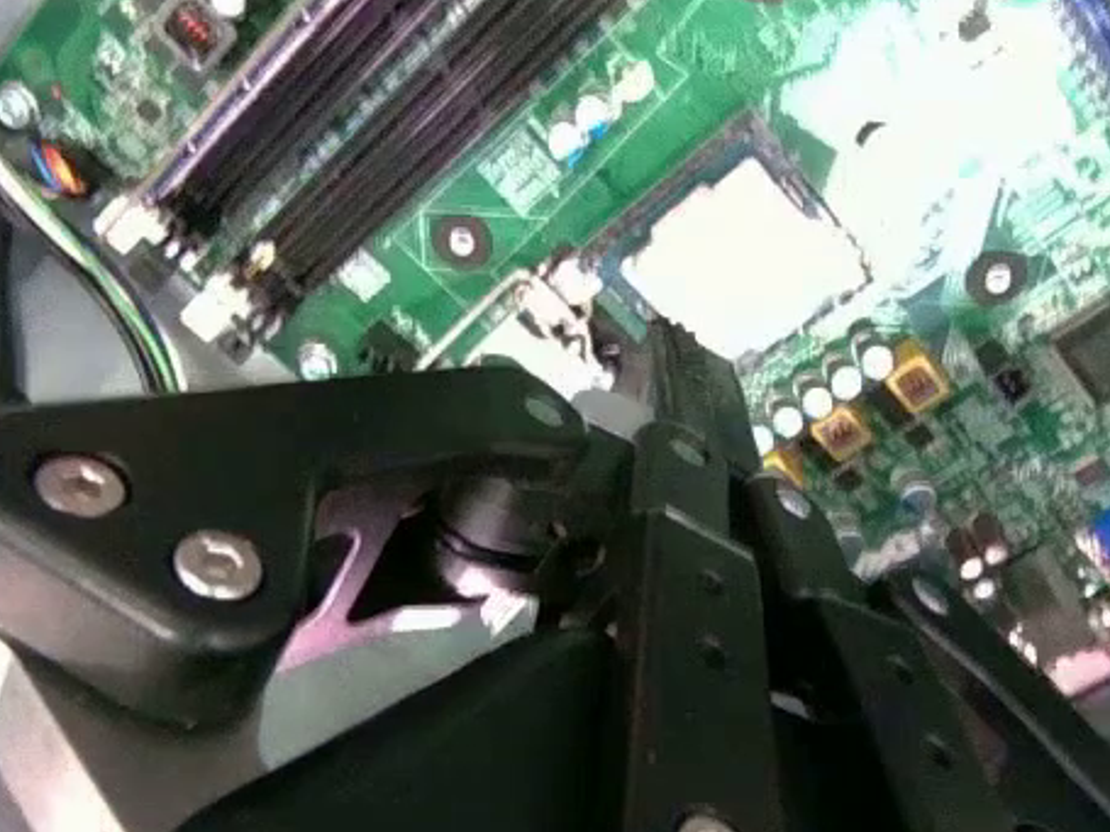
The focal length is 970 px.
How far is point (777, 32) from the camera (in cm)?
16.8
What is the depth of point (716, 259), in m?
0.185
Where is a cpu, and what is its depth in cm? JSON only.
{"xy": [742, 257], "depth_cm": 18.4}
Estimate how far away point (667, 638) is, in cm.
8.3
